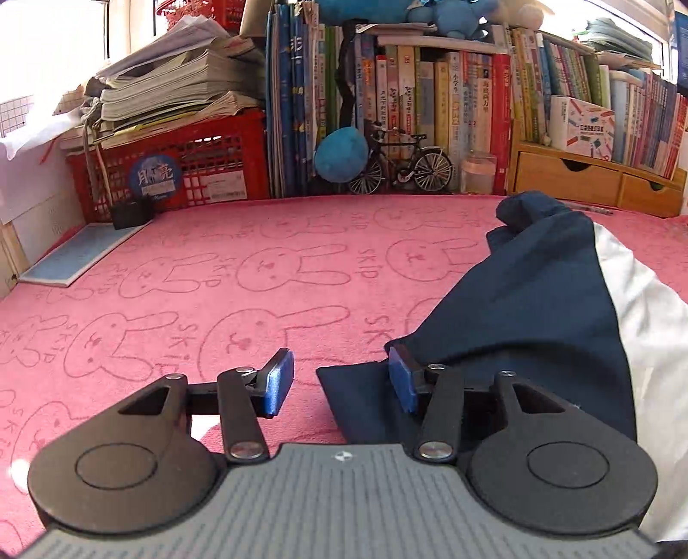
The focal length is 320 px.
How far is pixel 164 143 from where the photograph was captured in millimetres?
383

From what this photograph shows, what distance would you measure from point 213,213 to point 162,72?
8.52 inches

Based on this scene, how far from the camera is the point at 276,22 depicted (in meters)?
0.313

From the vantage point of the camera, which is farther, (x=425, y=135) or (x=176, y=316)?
(x=425, y=135)

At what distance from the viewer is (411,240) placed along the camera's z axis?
1.041ft

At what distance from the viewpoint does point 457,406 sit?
0.076 m

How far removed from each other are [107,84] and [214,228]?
13.00 inches

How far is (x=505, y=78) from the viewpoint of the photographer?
1.151 feet

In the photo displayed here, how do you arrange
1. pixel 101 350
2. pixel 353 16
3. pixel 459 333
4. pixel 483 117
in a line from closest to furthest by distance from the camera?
pixel 459 333 → pixel 101 350 → pixel 353 16 → pixel 483 117

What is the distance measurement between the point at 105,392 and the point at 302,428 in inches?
5.27

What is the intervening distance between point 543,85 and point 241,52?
48.3cm

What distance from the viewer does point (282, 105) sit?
37.7 centimetres

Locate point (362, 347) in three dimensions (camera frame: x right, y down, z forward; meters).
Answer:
(0.012, 0.042, 0.195)

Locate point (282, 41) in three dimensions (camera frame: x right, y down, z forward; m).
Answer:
(-0.078, -0.309, 0.331)

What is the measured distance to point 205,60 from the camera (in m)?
0.291

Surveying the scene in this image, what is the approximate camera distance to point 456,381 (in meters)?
0.091

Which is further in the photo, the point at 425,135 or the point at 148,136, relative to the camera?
the point at 425,135
